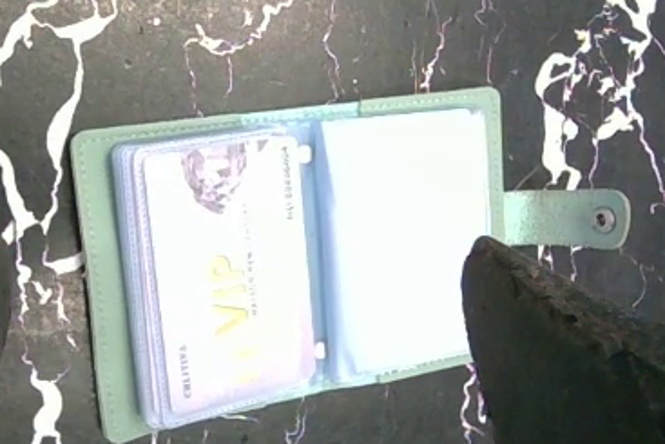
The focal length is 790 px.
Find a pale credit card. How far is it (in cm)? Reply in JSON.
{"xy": [220, 187], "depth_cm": 25.4}
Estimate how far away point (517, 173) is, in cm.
31.0
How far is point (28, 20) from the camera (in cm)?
24.4
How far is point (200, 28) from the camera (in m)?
0.262
